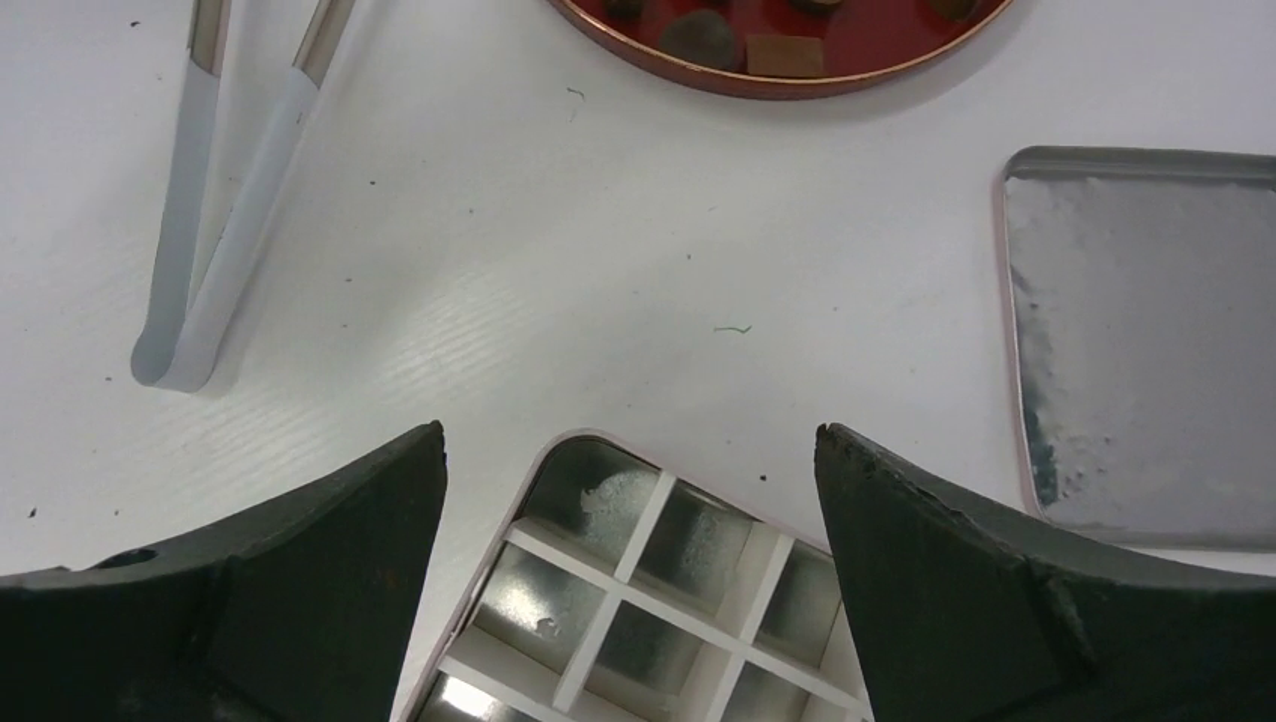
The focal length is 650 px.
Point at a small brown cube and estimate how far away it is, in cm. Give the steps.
Pixel: (786, 56)
Edges: (747, 56), (823, 56)
Size in the image = 823 − 747 = 76 px
True size ≈ 3.6 cm
Depth = focal length × true size ÷ size in the image = 650 × 3.6 ÷ 76 = 30.8 cm
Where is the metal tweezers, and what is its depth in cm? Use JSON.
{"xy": [193, 301], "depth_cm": 27.7}
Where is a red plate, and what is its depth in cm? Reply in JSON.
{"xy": [884, 36], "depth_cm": 31.9}
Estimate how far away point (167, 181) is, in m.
0.288
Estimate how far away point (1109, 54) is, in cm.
33.3
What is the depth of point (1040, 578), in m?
0.067
